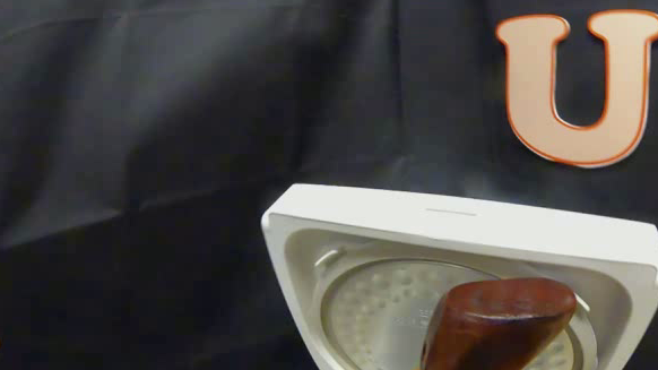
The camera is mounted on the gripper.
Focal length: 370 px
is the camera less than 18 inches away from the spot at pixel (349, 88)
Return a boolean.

false

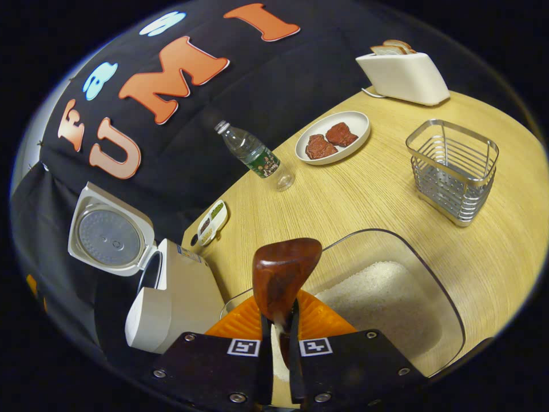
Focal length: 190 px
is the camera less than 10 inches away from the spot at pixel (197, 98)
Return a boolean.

false

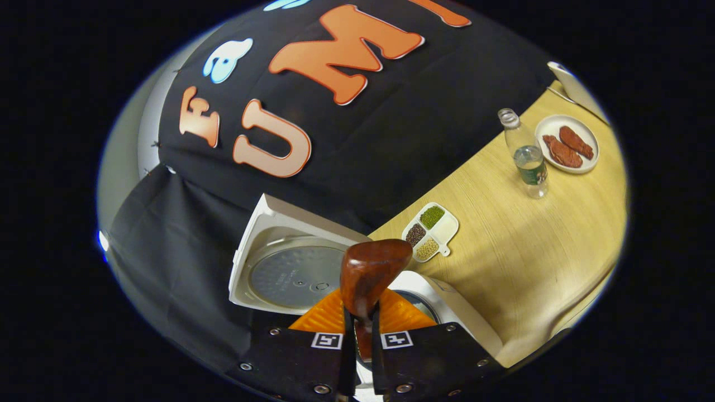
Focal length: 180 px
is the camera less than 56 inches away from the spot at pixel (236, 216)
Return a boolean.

true

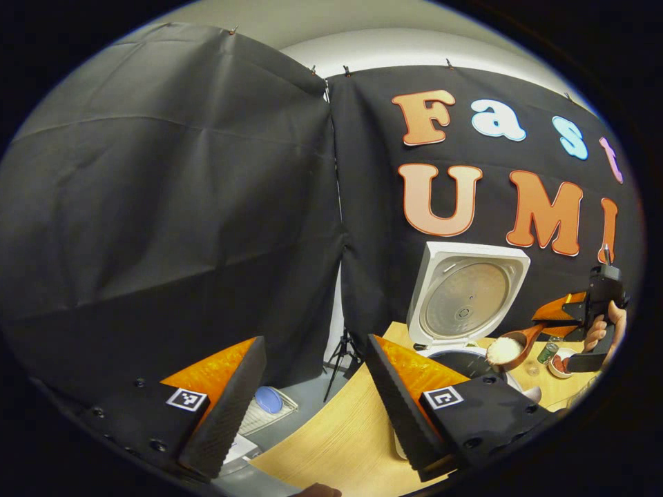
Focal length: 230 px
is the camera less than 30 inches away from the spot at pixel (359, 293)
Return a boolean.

false

